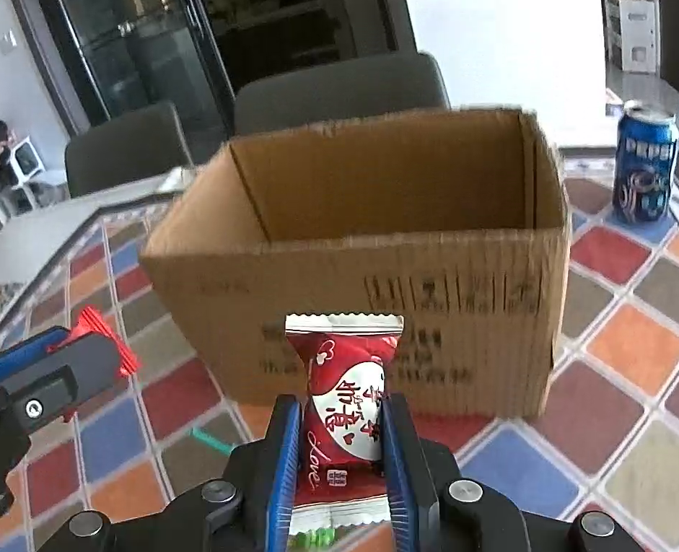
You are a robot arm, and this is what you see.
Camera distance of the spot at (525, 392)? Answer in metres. 0.237 metres
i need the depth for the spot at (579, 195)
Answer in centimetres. 42.5 centimetres
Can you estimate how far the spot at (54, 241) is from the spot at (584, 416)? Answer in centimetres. 86.3 centimetres
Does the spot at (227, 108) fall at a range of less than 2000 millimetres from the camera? Yes
